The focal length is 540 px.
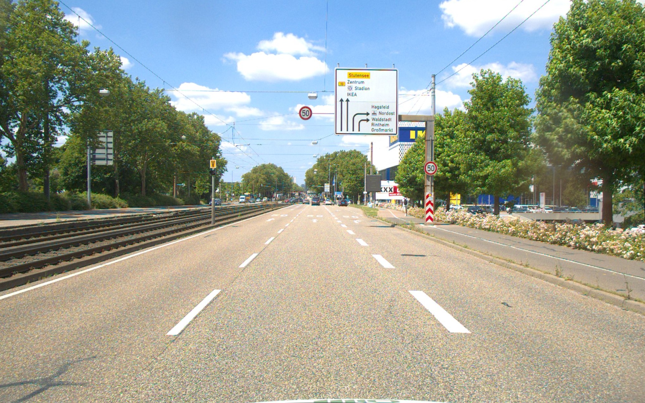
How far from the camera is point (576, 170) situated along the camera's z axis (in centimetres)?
1841

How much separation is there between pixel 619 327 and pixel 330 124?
23.6m

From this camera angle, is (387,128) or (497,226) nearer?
(497,226)

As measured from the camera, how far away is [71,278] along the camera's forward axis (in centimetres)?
1029

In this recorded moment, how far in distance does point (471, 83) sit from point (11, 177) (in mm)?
41651

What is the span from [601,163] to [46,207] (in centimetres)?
4250

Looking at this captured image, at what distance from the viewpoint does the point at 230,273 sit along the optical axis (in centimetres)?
1128

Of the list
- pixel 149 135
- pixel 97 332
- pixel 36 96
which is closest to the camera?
pixel 97 332

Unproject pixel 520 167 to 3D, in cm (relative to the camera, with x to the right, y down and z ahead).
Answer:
(975, -148, 2741)

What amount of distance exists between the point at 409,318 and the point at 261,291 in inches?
119

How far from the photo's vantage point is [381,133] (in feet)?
97.8

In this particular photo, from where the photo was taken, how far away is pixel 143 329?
6467 millimetres

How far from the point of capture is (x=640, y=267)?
1207cm

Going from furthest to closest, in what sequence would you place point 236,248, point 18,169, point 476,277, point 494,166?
point 18,169, point 494,166, point 236,248, point 476,277

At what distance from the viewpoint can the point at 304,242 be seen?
1927cm

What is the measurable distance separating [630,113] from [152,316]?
14650 mm

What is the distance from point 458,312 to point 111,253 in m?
11.5

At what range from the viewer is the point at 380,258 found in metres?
14.5

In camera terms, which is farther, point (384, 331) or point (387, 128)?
point (387, 128)

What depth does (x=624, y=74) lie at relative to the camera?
654 inches

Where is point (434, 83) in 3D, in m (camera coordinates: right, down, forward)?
(9.11, -9.33, 46.11)

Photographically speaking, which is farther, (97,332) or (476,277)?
(476,277)

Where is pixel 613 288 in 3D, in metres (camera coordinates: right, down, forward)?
(4.87, 1.48, 9.24)
